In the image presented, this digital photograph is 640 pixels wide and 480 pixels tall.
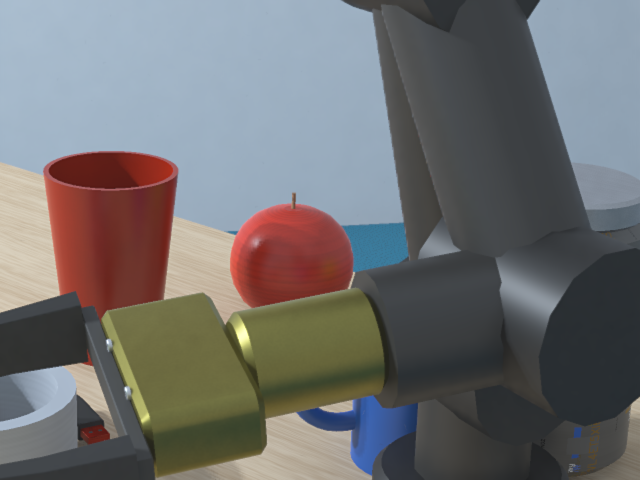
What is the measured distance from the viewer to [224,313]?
0.976m

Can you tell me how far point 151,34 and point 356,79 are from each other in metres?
0.508

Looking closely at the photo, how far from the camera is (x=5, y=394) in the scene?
79.0 cm

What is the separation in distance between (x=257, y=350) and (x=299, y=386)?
0.021m

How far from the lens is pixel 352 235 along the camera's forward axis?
3.717 meters

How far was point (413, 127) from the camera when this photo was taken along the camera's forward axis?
2.057 ft

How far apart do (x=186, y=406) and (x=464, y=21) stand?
18.2cm

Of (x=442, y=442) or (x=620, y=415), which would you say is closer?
(x=442, y=442)

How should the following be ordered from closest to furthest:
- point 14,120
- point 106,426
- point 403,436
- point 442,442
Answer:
point 442,442 < point 403,436 < point 106,426 < point 14,120

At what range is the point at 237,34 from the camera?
3.555 meters

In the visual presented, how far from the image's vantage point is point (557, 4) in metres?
3.729

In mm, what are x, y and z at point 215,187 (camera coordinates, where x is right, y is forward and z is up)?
(-251, 3668, 126)

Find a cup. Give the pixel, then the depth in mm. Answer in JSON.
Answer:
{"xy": [111, 226], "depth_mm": 853}

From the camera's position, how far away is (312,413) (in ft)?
2.557

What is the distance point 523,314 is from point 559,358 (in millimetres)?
21

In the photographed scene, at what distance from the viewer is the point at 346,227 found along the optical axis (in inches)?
148.49

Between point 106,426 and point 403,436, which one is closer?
point 403,436

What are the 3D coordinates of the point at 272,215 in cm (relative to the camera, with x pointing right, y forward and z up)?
(-2.9, 94.5, 1.5)
